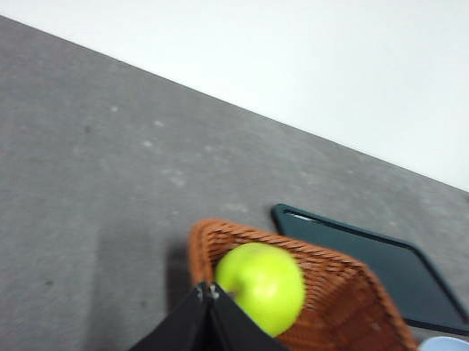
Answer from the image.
### Estimate how much forward motion is left before the fingertips draw even with the green apple located at 262,286. Answer in metres. A rough figure will do.
0.14

### Looking down the gripper's axis, how far ahead of the tips is the basket located at 335,303 (metres)? A rough figure will do.
0.23

### can u tell if the basket located at 335,303 is left or right of gripper
right

### Left of the end effector or right of it, where's the green apple located at 262,286?
right

